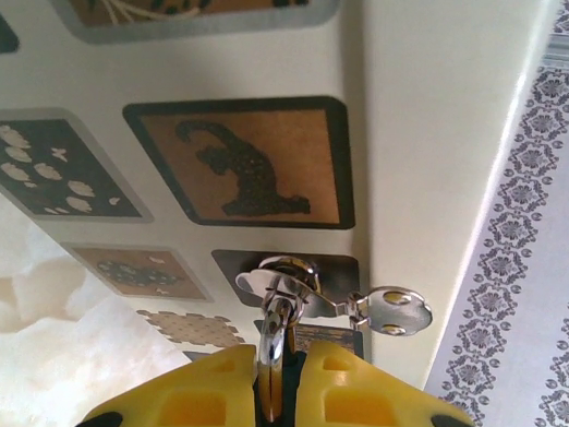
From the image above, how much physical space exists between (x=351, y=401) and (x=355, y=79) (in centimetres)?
5.4

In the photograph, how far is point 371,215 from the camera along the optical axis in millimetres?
60

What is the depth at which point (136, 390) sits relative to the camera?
70mm

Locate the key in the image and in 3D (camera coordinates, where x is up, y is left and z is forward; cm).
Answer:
[395, 311], at (-1.7, -2.0, 7.7)

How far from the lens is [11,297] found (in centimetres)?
14.0

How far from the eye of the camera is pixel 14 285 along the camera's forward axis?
0.140 metres

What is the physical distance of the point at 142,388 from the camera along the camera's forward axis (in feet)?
0.231

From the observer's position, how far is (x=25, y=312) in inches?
5.76

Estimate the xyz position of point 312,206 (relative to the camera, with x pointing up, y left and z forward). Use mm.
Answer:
(1, -4, 62)

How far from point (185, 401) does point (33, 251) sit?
101 millimetres

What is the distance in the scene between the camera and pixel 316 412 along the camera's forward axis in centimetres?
6.5

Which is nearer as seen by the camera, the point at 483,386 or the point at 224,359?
the point at 224,359

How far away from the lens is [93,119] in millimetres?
56

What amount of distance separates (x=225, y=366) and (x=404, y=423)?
0.110 feet

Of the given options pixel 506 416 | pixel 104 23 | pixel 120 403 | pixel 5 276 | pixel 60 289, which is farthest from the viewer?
pixel 506 416

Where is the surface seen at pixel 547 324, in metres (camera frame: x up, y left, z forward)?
(-0.168, -0.398, 0.655)

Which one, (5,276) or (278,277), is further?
(5,276)

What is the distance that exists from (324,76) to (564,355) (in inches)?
29.93
